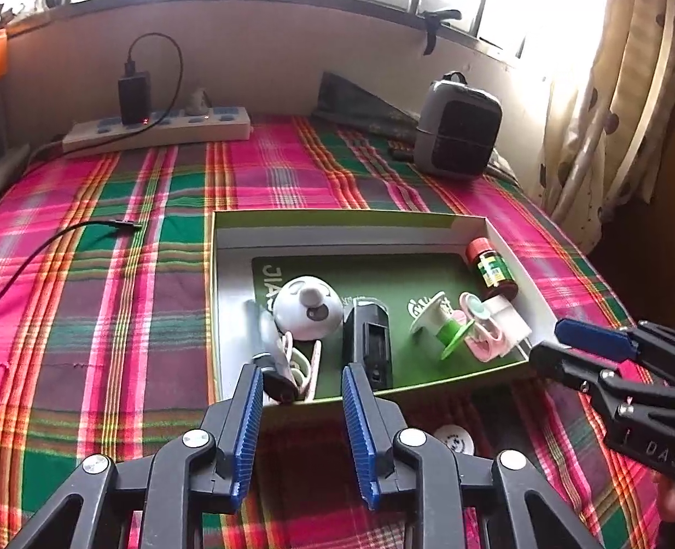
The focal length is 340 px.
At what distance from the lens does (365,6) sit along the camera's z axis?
409mm

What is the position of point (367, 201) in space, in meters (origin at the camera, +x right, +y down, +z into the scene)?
(0.032, -0.075, 0.343)

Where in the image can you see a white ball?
(451, 438)

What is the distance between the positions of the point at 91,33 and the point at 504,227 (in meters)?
0.633

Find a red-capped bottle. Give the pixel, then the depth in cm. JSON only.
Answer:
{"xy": [492, 271], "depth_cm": 25.2}

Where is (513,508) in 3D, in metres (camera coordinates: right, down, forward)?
(0.039, 0.047, 0.051)

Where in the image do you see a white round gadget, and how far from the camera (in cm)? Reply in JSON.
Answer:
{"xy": [309, 315], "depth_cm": 19.3}

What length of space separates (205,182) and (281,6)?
32.0 cm

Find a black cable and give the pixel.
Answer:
[3,292]

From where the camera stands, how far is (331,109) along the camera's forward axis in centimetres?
50.7

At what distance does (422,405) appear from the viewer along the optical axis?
0.595 ft

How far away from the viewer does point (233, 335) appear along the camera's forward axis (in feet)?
0.634

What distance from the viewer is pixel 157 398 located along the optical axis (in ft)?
0.504

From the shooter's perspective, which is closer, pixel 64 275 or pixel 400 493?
pixel 400 493

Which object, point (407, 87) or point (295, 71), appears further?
point (407, 87)

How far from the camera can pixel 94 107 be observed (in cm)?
37.0

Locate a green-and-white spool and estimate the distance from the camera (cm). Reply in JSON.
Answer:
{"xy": [437, 325], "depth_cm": 20.6}

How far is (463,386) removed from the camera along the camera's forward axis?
0.176 meters

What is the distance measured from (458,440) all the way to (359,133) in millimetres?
464

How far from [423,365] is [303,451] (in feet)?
0.312

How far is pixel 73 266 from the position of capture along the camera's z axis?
0.658 feet

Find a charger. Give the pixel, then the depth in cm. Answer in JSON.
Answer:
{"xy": [133, 100], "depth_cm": 32.9}
